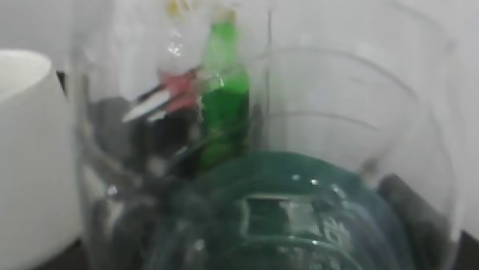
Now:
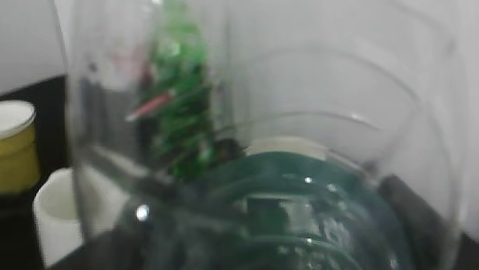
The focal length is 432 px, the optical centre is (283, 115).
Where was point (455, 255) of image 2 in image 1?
on the gripper
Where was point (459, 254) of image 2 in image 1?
on the gripper
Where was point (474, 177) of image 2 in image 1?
out of view
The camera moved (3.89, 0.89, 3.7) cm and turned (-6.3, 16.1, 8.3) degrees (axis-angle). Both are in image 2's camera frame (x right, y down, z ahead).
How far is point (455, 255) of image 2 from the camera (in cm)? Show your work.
Same point in image 1: it moves with the camera, so can't triangulate
Depth by eye ≈ 7.8 cm
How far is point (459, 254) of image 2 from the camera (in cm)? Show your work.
Same point in image 1: it moves with the camera, so can't triangulate
Depth by eye ≈ 7.8 cm
